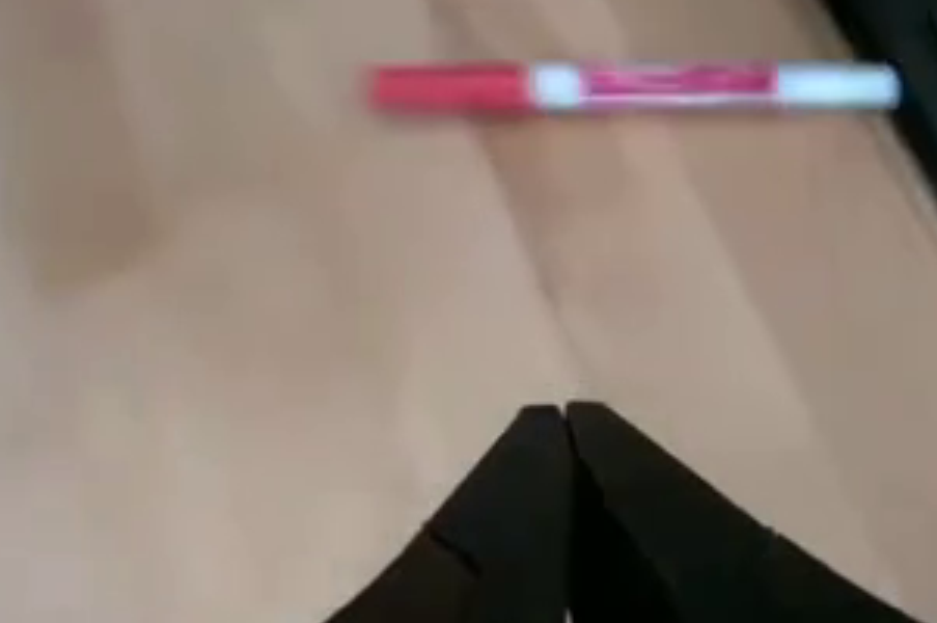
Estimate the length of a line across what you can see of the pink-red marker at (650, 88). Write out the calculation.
True size ~ 14.1 cm
Endpoints: (368, 88), (901, 88)
Size in the image = 901 - 368 = 533 px
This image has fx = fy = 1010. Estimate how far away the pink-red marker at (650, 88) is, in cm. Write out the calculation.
Distance from the camera = focal length * true size / size in the image = 1010 * 14.1 / 533 = 26.7 cm
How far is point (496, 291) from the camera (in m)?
0.265
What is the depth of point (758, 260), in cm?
25.0
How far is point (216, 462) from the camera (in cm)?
26.8
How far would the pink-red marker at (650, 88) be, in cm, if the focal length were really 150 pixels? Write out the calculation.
Distance from the camera = focal length * true size / size in the image = 150 * 14.1 / 533 = 4.0 cm
